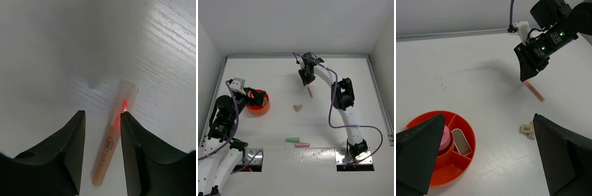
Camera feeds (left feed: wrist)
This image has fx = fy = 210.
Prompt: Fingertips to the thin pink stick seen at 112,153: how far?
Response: The fingertips are 6.9 cm from the thin pink stick seen at 112,153.

